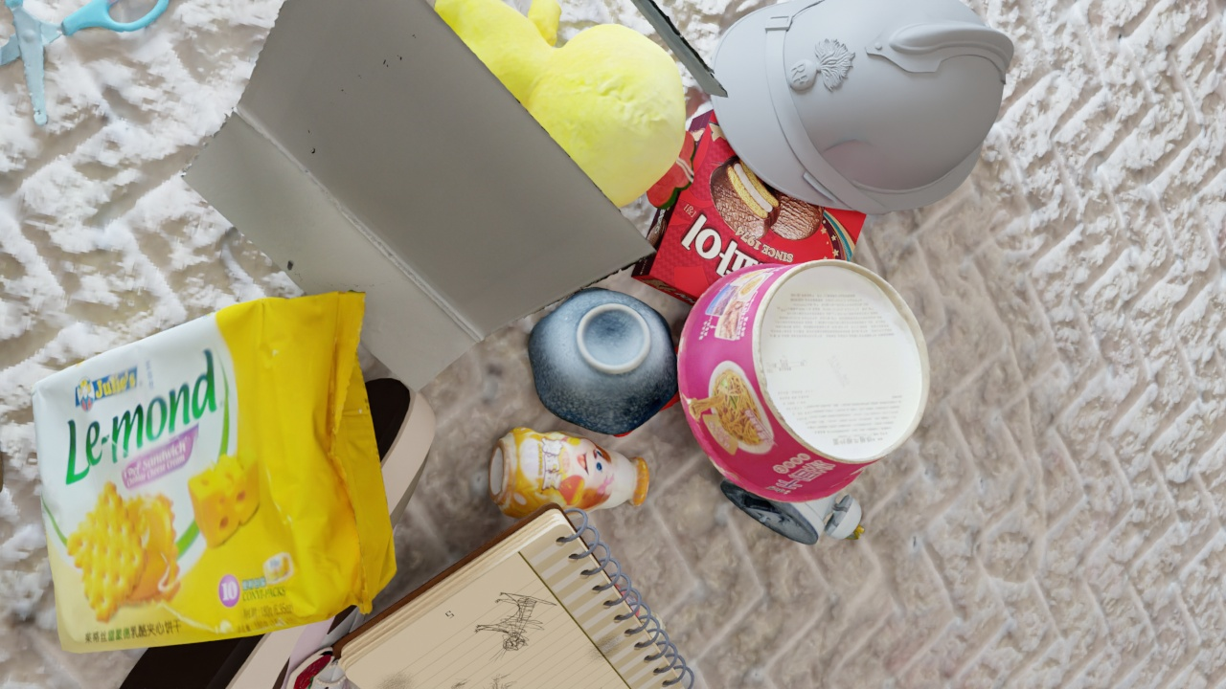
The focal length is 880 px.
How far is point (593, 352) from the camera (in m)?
0.580
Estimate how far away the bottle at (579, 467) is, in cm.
61.8
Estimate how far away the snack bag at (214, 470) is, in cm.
46.8
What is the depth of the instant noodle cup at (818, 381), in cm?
60.7
